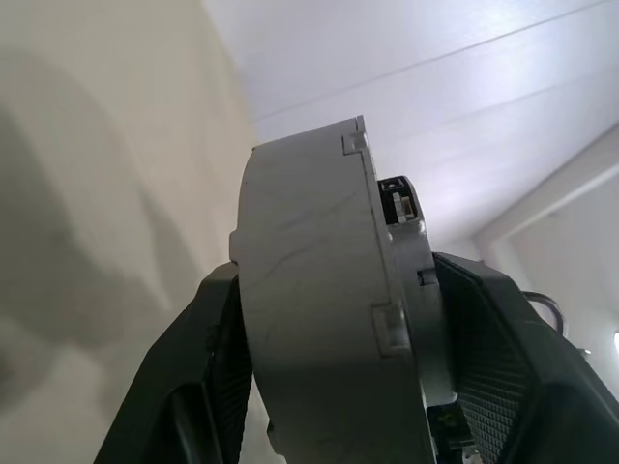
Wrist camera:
Are the camera and the casing @ (310, 290) separated by more than 100 millimetres? Write 1 for yes and 0 for no.

0

What is the direct line distance between the casing @ (310, 290) and pixel (550, 25)?

906 millimetres.

Depth to pixel (380, 335), please.

65 millimetres.

Between pixel (550, 25) and pixel (161, 219), what's closest to the camera?

Pixel (161, 219).

Say the depth of pixel (300, 286).

71 millimetres.

How far is pixel (161, 219) from pixel (300, 286)?

172 millimetres.

